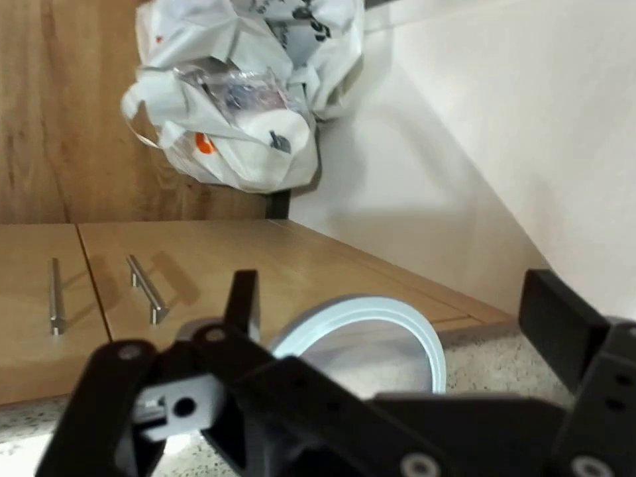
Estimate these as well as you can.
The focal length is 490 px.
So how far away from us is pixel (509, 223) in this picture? It's 60.9 cm away.
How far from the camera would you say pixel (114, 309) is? The camera is 52.4 cm from pixel (114, 309).
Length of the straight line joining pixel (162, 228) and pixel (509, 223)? About 61.3 cm, straight-line.
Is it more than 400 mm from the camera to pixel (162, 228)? Yes
